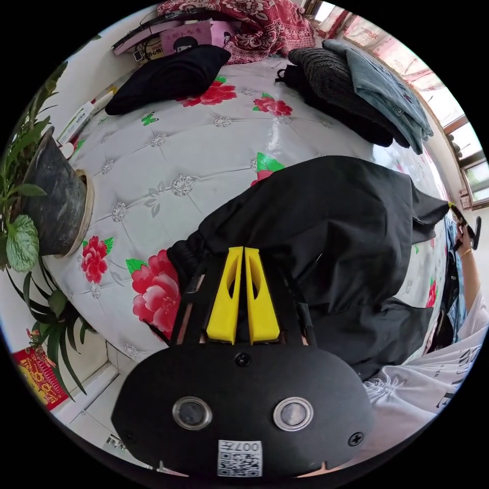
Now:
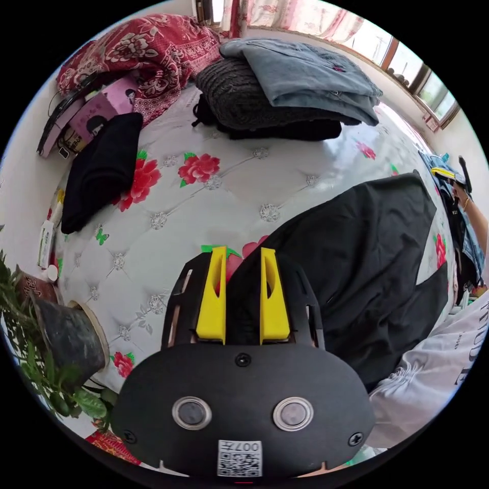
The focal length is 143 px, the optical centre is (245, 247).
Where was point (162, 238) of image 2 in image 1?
[220, 133]
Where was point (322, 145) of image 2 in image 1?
[372, 147]
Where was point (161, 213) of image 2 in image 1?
[227, 118]
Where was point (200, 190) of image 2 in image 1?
[271, 119]
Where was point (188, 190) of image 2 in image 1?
[259, 114]
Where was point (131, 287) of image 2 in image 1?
[160, 164]
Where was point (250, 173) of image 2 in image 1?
[315, 130]
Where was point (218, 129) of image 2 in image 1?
[298, 91]
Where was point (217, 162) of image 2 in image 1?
[290, 110]
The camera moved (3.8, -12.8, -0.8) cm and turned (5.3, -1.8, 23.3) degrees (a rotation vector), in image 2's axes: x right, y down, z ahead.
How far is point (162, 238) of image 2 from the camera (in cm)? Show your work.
Match in image 1: (220, 133)
Lens distortion: too large to triangulate
Estimated depth ~ 22.4 cm
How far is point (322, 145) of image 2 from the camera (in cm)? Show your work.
Match in image 1: (372, 147)
Lens distortion: too large to triangulate
Estimated depth ~ 27.3 cm
